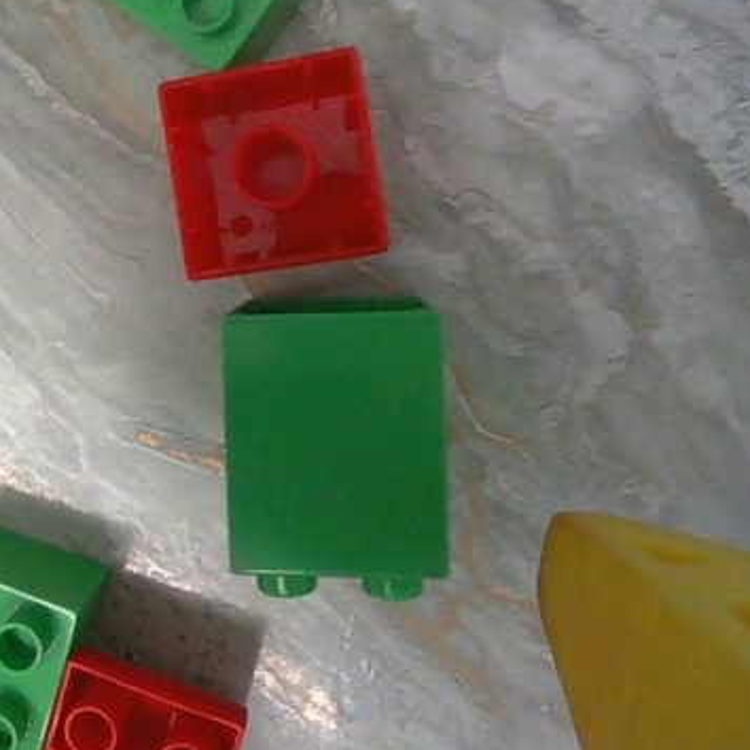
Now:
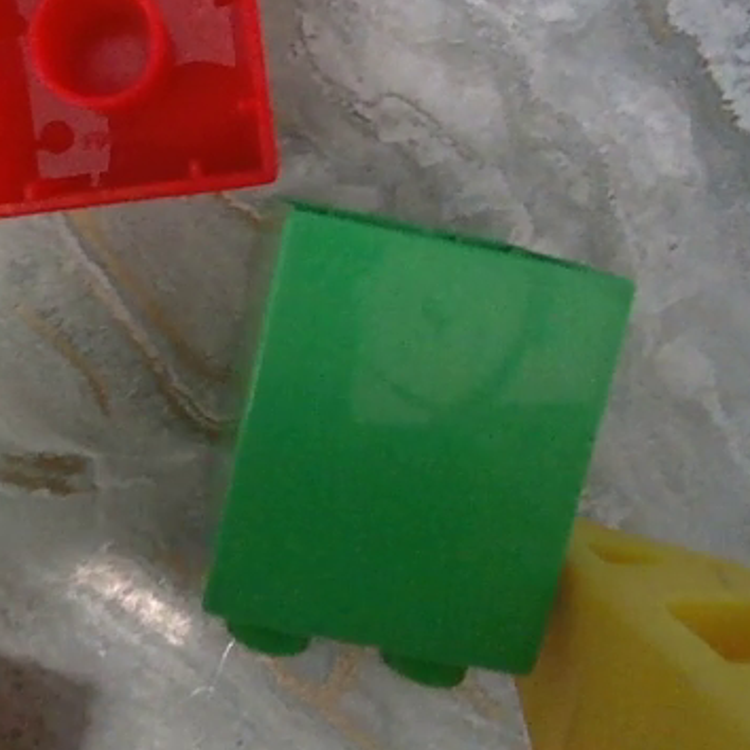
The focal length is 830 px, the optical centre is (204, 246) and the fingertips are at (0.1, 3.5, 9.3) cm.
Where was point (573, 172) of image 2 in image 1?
[607, 242]
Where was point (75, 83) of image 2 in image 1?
[255, 191]
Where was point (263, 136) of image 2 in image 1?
[378, 223]
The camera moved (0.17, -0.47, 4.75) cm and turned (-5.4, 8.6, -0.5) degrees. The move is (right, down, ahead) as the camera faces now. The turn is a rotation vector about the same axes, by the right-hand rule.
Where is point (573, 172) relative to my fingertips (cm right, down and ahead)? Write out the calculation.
Match in image 1: (607, 242)
Lens distortion: small
With the camera's turn undone = (607, 242) rotated by (5.4, -8.6, 0.5) degrees = (464, 169)
Disparity in x = 464 - 573 = -109 px
Pixels from centre = 464 - 204 = 260 px
Depth = (focal length × move right - pixels from centre × move ahead) / disparity = (830 × 0.17 - 260 × 4.75) / (-109) = (141.1 - 1235) / (-109) = -1093.9 / (-109) = 10.0 cm
Right of the camera = (x - centre x) × depth / focal length = (573 - 204) × 10.0 / 830 = 4.4 cm
Down from the camera = (y - centre y) × depth / focal length = (172 - 246) × 10.0 / 830 = -0.9 cm
From the fingertips = (right, down, depth) - fingertips = (4.4, -0.9, 10.0) - (0.1, 3.5, 9.3) = (4.3, -4.4, 0.7) cm
Is that point where the fingertips would close? no
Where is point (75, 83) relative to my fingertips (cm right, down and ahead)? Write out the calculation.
Match in image 1: (255, 191)
Lens distortion: small
With the camera's turn undone = (255, 191) rotated by (5.4, -8.6, 0.5) degrees = (131, 111)
Disparity in x = 131 - 75 = 56 px
Pixels from centre = 131 - 204 = -73 px
Depth = (focal length × move right - pixels from centre × move ahead) / disparity = (830 × 0.17 - (-73) × 4.75) / 56 = (141.1 - (-346.75)) / 56 = 487.85 / 56 = 8.7 cm
Right of the camera = (x - centre x) × depth / focal length = (75 - 204) × 8.7 / 830 = -1.4 cm
Down from the camera = (y - centre y) × depth / focal length = (83 - 246) × 8.7 / 830 = -1.7 cm
From the fingertips = (right, down, depth) - fingertips = (-1.4, -1.7, 8.7) - (0.1, 3.5, 9.3) = (-1.5, -5.2, -0.6) cm
Is that point where the fingertips would close? no
